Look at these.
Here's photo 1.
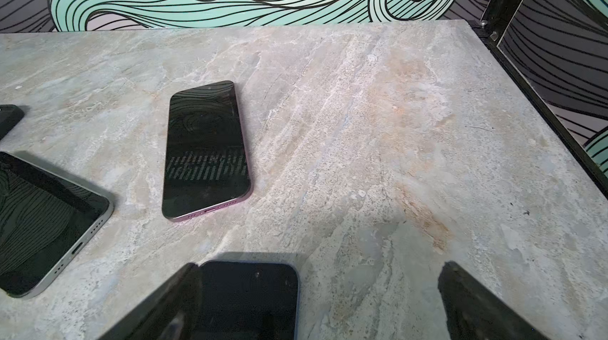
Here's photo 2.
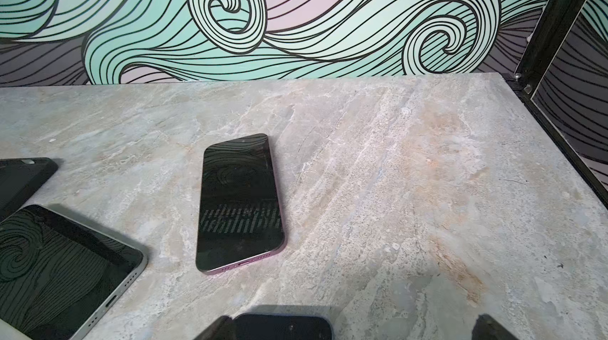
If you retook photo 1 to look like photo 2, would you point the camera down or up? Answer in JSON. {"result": "up"}
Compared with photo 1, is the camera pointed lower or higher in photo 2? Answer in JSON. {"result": "higher"}
